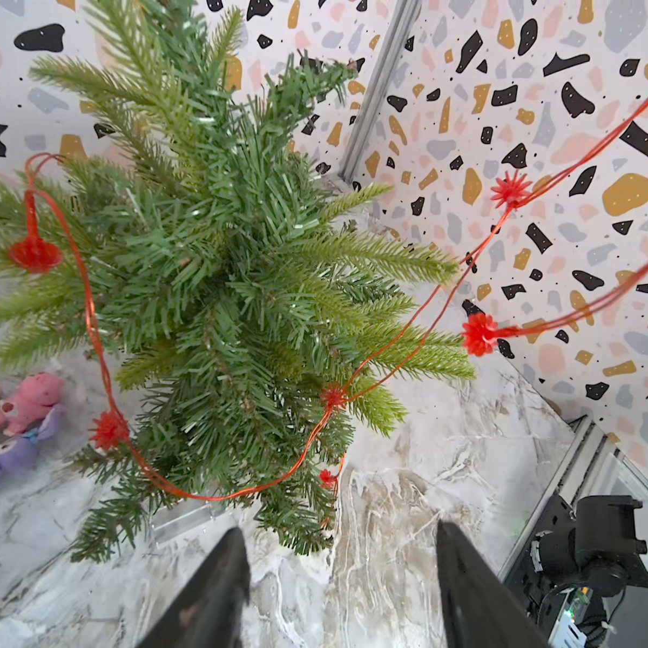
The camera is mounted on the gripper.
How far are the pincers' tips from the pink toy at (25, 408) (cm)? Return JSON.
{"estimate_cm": 41.7}
